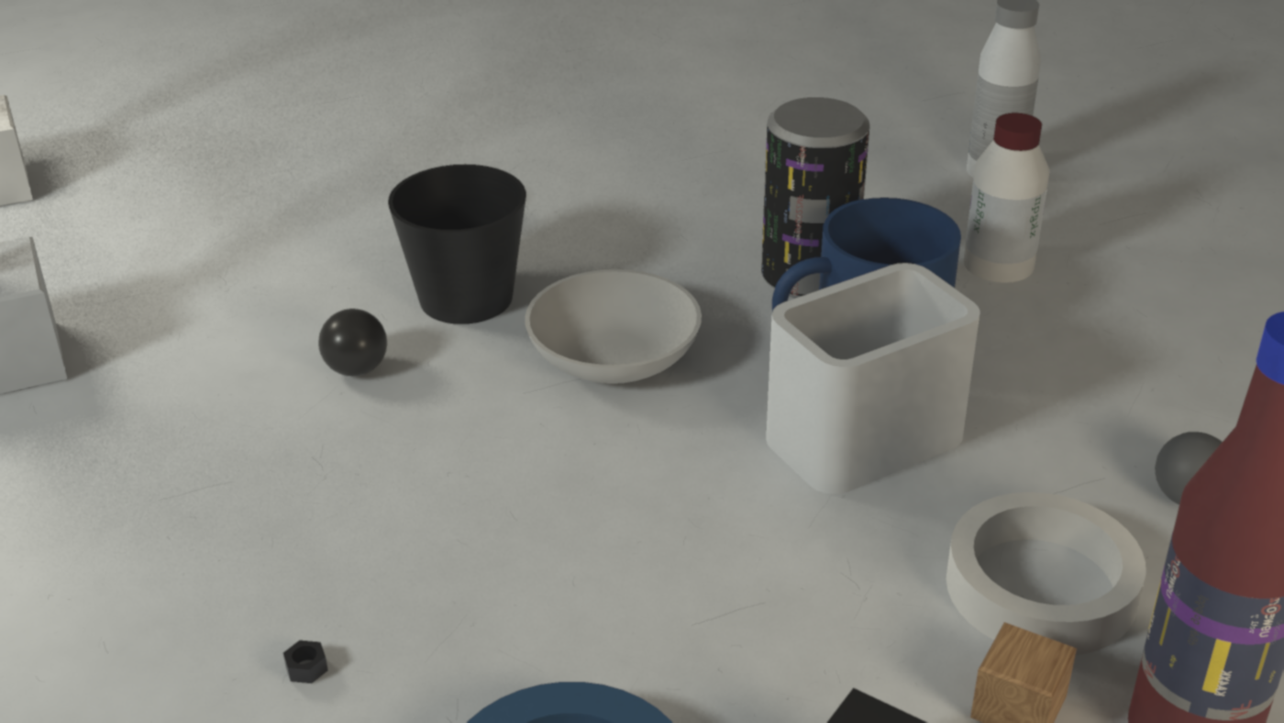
**From the camera, how far is the bowl at x=613, y=325?**
1.036 m

**Can you measure the nut at x=303, y=654 to the bowl at x=613, y=325?**
0.331 m

**Verify: the nut at x=303, y=654 has smaller depth from the camera than pixel x=988, y=305.**
Yes

**Give the 3D distance separating pixel x=241, y=159 and the bottle at x=1007, y=202.**
0.590 m

